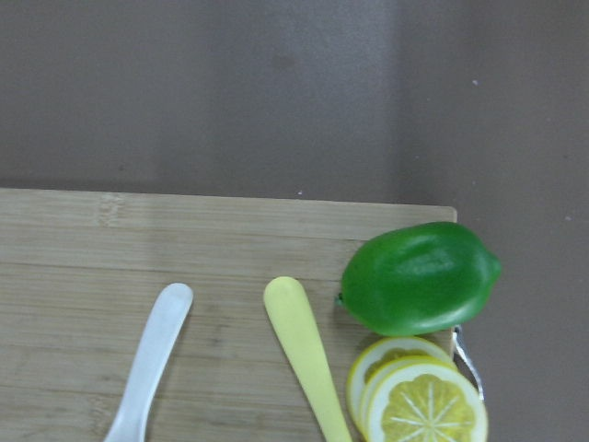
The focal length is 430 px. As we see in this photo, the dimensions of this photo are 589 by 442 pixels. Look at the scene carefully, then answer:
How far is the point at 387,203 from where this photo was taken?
0.794 feet

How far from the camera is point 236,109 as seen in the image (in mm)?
249

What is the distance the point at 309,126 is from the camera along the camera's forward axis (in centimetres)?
24.6

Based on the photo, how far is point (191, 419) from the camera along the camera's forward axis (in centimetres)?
22.8

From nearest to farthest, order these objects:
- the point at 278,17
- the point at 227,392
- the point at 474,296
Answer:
1. the point at 474,296
2. the point at 227,392
3. the point at 278,17

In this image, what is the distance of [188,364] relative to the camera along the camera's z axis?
22.9 centimetres

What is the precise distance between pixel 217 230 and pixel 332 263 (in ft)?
0.212

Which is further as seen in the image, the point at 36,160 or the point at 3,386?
the point at 36,160

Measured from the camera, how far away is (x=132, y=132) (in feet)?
0.825

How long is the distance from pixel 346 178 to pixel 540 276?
121mm

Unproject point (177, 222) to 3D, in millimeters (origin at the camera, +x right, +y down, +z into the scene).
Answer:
(-65, 1, 232)

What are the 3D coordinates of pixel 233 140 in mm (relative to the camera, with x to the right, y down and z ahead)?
(-36, -46, 248)

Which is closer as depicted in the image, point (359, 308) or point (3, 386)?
point (359, 308)

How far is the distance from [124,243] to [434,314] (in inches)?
6.44

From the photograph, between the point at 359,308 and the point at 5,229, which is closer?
the point at 359,308

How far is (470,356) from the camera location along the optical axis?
23.6 cm

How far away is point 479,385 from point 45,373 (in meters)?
0.238

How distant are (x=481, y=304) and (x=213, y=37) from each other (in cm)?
20.5

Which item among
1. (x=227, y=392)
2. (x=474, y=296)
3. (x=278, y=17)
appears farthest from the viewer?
(x=278, y=17)

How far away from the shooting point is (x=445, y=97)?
24.3 centimetres

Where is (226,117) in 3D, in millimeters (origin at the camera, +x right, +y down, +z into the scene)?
(-40, -60, 249)

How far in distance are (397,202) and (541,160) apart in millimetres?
84

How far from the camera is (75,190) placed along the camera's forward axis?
0.252 metres
